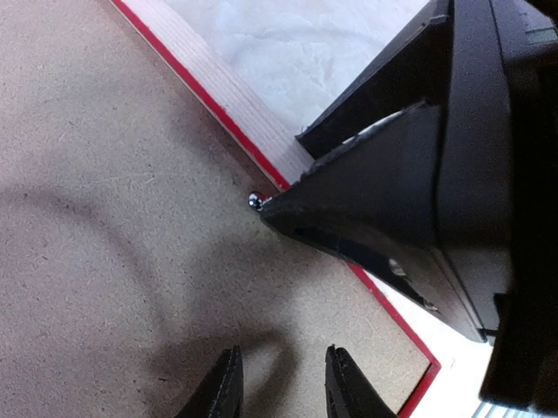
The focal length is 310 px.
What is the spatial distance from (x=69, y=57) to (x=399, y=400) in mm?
214

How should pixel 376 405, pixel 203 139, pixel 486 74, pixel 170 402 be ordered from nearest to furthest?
pixel 486 74
pixel 376 405
pixel 170 402
pixel 203 139

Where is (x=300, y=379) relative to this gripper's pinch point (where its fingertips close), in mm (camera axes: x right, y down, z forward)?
(7, 15, 12)

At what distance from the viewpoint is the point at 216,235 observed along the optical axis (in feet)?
0.35

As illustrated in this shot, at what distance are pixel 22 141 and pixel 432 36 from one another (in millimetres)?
133

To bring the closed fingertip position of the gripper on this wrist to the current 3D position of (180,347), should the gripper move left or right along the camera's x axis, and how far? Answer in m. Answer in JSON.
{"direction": "left", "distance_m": 0.035}

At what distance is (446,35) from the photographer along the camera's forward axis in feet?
0.18

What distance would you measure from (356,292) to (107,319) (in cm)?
9.6

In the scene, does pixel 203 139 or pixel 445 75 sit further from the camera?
pixel 203 139

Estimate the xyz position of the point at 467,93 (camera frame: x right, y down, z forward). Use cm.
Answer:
(2.6, -1.6, 3.5)

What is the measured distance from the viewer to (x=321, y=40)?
15.8 centimetres

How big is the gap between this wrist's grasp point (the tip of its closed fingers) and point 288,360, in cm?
1.4

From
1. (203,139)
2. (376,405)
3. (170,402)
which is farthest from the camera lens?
(203,139)

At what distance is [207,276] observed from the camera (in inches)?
4.02

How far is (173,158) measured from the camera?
10.6 centimetres

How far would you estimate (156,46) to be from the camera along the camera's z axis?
108 mm

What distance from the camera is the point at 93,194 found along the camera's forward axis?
3.62 inches

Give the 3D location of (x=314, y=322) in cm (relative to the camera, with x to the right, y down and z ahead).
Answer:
(1.3, 4.4, 11.4)

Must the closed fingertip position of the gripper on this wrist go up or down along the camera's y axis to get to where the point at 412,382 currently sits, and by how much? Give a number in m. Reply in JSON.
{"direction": "down", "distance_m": 0.036}

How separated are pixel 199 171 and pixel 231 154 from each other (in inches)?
0.57

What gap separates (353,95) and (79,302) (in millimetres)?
109

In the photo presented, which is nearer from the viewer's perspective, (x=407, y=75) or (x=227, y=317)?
(x=407, y=75)

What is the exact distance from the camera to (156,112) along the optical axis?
10.6 centimetres

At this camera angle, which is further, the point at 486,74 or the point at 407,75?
the point at 407,75

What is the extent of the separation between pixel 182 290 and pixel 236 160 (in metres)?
0.05

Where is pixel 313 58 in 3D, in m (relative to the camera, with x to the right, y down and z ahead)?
(0.018, -0.082, 0.153)

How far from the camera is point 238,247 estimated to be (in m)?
0.11
